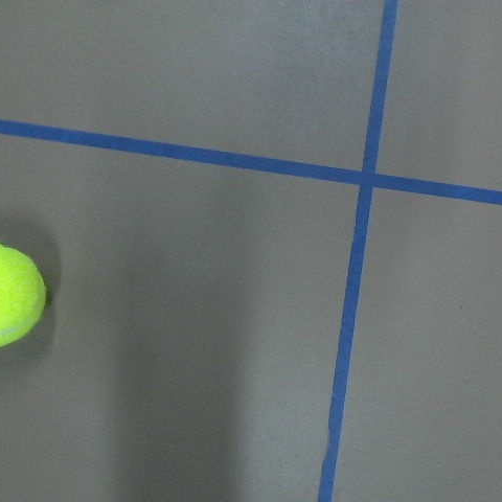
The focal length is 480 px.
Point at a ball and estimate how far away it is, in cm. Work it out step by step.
Location: (10, 284)
Edges: (11, 248), (11, 342)
Size in pixels = 342 − 248 = 94 px
Actual size ≈ 6.0 cm
Distance = focal length × actual size / size in pixels = 480 × 6.0 / 94 = 30.6 cm
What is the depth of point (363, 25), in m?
0.36
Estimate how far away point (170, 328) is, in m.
0.35
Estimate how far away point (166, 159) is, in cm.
35.0
